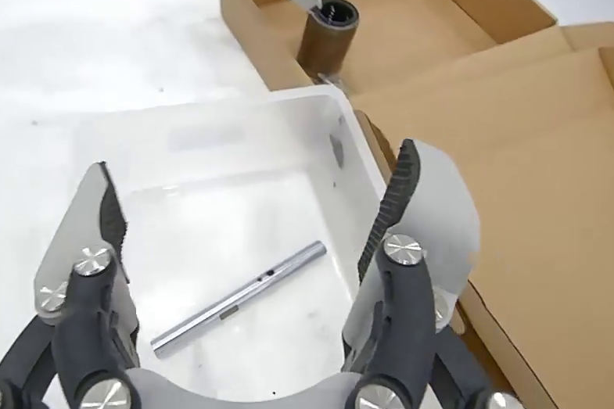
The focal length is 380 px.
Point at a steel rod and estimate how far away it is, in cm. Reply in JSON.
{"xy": [236, 298], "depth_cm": 29.2}
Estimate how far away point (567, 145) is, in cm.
33.2
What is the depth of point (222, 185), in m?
0.345
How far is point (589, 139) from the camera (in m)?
0.337
